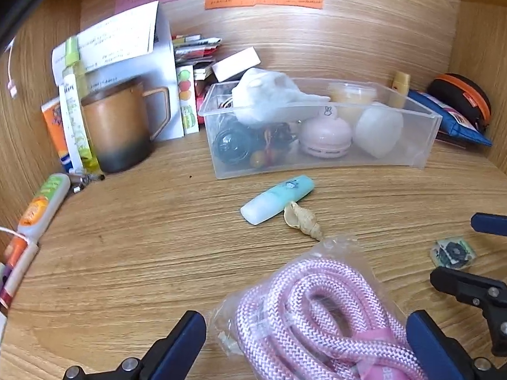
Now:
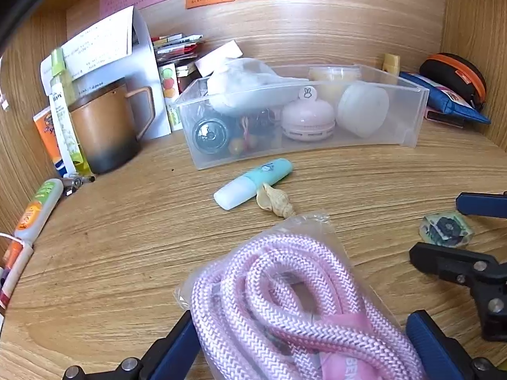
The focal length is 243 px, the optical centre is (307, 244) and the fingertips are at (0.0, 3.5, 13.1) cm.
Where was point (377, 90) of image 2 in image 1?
[394, 115]
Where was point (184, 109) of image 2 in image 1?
[208, 119]
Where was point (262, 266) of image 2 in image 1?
[303, 288]
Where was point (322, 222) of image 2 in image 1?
[351, 246]
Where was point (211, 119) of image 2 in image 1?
[234, 130]
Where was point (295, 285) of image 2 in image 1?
[328, 306]
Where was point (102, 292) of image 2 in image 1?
[125, 301]
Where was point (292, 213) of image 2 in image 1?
[319, 233]
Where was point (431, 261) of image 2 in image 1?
[451, 285]
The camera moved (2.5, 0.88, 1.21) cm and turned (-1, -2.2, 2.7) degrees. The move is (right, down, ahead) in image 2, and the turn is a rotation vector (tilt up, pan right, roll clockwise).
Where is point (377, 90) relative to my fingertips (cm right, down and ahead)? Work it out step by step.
In image 1: (394, 115)
Lens distortion: too large to triangulate
Depth by eye ≈ 19.8 cm
Right of the camera ≈ 6.9 cm
Down from the camera ≈ -15.3 cm
From the fingertips = (right, down, depth) - fingertips = (6.9, -15.3, 19.8) - (0.0, 3.5, 13.1) = (6.9, -18.8, 6.7) cm
Is that point where the fingertips would close? no
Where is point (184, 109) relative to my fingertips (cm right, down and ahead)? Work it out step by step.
In image 1: (208, 119)
Lens distortion: too large to triangulate
Depth by eye ≈ 16.5 cm
Right of the camera ≈ -10.5 cm
Down from the camera ≈ -11.6 cm
From the fingertips = (right, down, depth) - fingertips = (-10.5, -11.6, 16.5) - (0.0, 3.5, 13.1) = (-10.5, -15.1, 3.4) cm
Is that point where the fingertips would close? no
